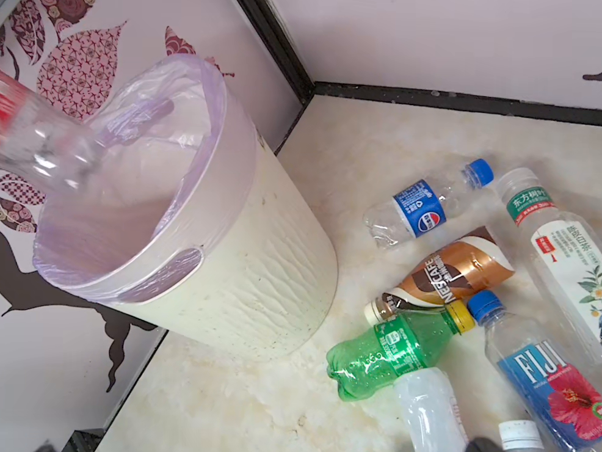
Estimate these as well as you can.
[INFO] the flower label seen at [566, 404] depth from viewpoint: 13.5 in.
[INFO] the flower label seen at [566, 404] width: 2.0 in.
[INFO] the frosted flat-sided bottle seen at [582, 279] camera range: 14.5 in.
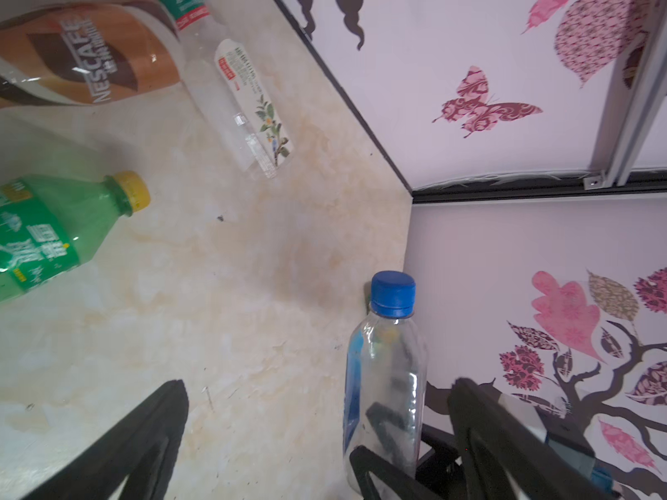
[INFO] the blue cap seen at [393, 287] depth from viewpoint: 7.2 in.
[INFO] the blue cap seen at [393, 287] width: 1.1 in.
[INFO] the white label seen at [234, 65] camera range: 10.5 in.
